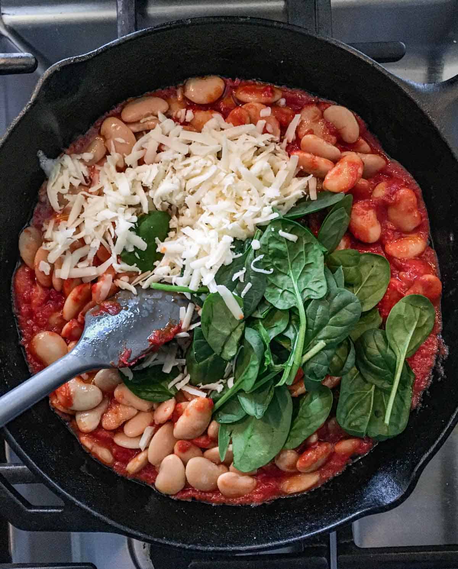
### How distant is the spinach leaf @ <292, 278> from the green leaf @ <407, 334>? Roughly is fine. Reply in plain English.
The green leaf @ <407, 334> and the spinach leaf @ <292, 278> are 0.07 m apart.

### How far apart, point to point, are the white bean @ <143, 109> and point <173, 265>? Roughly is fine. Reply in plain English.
The straight-line distance between the white bean @ <143, 109> and point <173, 265> is 0.10 m.

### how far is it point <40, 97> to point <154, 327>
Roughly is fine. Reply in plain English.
A straight line from point <40, 97> to point <154, 327> would be 0.14 m long.

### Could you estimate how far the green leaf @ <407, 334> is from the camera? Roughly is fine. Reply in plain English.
The green leaf @ <407, 334> has a depth from the camera of 0.47 m.

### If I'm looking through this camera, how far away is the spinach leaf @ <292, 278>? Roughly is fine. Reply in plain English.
From the lens, the spinach leaf @ <292, 278> is about 0.46 m away.

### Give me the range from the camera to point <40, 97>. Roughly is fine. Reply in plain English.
Point <40, 97> appears at a camera distance of 0.46 m.

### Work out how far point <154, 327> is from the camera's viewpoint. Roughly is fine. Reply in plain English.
In camera coordinates, point <154, 327> has a depth of 0.46 m.

